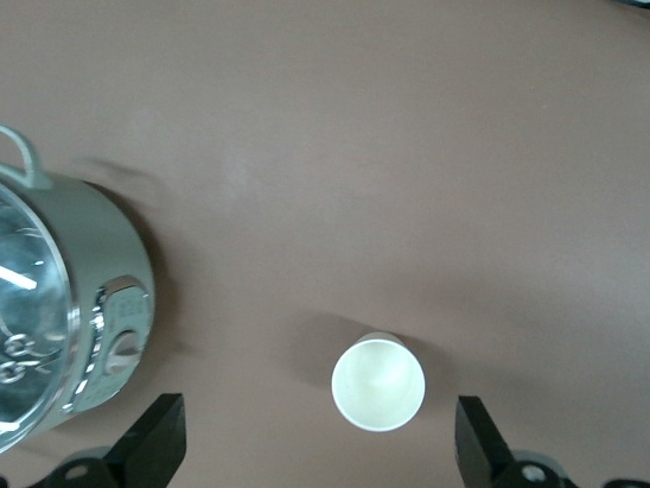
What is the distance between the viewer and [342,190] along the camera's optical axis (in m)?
0.462

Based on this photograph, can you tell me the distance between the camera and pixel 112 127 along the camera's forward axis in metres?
0.492

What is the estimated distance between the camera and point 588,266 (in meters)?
0.432

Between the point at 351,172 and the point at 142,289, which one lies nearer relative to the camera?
the point at 142,289

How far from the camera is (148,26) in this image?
1.590 feet

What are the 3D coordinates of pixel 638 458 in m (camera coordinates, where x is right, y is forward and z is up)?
(0.306, 0.429, -0.210)

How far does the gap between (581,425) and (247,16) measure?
529mm

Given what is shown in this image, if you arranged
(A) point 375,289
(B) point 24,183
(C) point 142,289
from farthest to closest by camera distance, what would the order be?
(A) point 375,289
(C) point 142,289
(B) point 24,183

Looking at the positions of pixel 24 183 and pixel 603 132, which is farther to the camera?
pixel 603 132

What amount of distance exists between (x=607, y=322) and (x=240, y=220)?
0.378 metres

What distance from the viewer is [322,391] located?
46.8 centimetres

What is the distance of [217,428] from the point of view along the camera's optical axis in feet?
1.586

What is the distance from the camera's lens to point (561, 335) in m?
0.436

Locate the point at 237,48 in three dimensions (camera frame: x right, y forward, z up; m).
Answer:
(-0.088, 0.473, 0.199)

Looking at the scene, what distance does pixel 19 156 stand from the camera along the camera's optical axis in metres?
0.500

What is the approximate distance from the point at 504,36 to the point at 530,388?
1.137 ft

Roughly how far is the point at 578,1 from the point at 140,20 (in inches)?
17.29

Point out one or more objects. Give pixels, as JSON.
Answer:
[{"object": "pot", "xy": [49, 302]}]
